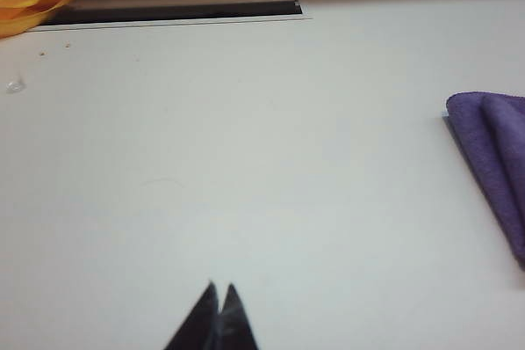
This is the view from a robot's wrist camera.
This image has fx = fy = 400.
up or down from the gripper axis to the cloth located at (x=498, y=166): Down.
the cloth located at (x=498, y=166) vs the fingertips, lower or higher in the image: Higher.
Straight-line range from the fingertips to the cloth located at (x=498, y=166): 25 centimetres.
